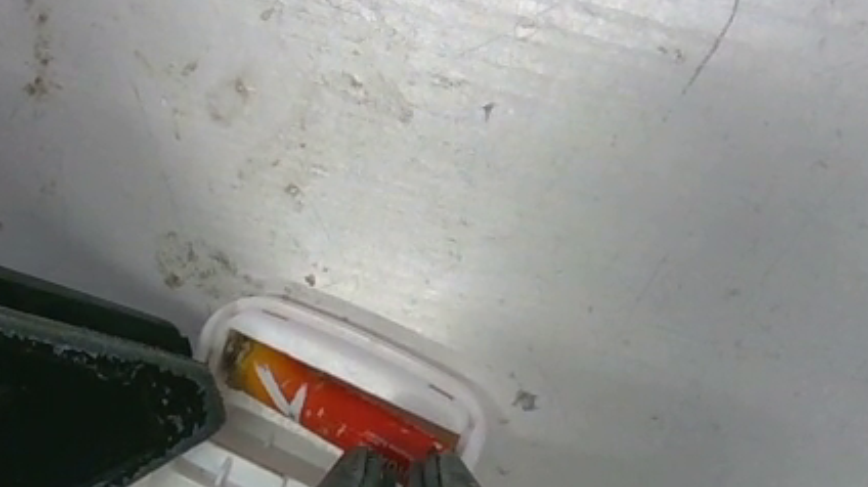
(1) How far are you from the reddish battery at (342, 408)? Measure from the fingertips. Report lengths in millimetres.
Solution: 16 mm.
